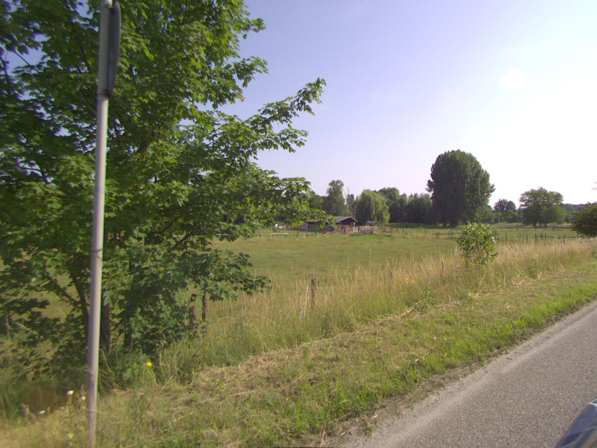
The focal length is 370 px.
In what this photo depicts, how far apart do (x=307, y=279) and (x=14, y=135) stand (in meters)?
16.1

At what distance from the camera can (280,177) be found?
4.27 metres

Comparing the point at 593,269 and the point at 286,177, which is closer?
the point at 286,177

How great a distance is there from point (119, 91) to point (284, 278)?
18.5 m

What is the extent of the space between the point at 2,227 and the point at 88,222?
1.92 m

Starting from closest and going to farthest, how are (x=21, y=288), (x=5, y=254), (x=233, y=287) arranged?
(x=5, y=254) < (x=21, y=288) < (x=233, y=287)

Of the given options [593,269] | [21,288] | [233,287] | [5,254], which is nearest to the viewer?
[5,254]

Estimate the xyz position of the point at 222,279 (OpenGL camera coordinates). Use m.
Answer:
(-4.22, -3.00, -20.76)

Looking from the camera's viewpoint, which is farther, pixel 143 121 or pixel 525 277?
pixel 525 277

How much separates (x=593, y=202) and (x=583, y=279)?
27.4m

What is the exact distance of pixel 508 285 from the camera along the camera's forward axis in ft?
30.9

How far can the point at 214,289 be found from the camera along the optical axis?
17600 millimetres

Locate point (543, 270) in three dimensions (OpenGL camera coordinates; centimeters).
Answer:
(758, -138, -1138)

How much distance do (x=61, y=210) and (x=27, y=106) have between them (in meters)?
2.46

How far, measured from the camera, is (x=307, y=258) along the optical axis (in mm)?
31530

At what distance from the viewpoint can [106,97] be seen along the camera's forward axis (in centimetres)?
239

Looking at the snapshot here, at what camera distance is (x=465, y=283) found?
843cm

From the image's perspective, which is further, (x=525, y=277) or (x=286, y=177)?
(x=525, y=277)

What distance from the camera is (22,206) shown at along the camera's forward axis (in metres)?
4.90

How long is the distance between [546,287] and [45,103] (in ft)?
32.5

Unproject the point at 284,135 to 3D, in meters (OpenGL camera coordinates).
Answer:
(-0.23, 1.39, -6.01)

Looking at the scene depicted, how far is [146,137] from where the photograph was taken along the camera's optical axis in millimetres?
5788

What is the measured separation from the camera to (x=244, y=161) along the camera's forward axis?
5.64m
